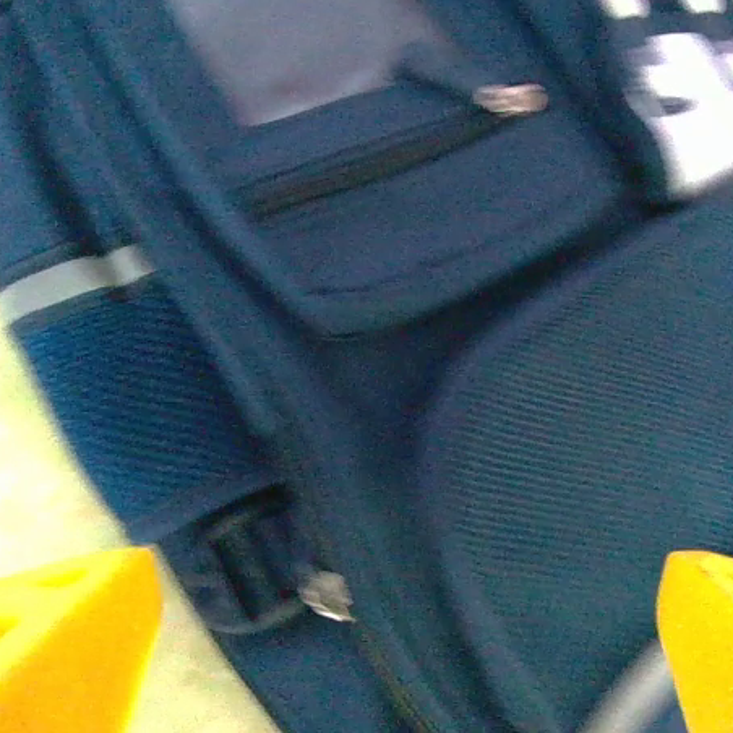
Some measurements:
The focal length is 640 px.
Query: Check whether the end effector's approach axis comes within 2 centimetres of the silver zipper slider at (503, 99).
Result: no
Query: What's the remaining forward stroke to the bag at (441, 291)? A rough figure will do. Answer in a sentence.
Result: The gripper's remaining advance to be level with the bag at (441, 291) is 9 centimetres.
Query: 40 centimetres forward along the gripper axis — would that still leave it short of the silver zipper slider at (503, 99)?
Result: no
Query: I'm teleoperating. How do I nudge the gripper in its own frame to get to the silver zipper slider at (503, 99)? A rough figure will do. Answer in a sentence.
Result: It's 3 centimetres right, 4 centimetres up and 15 centimetres forward in the gripper's frame.
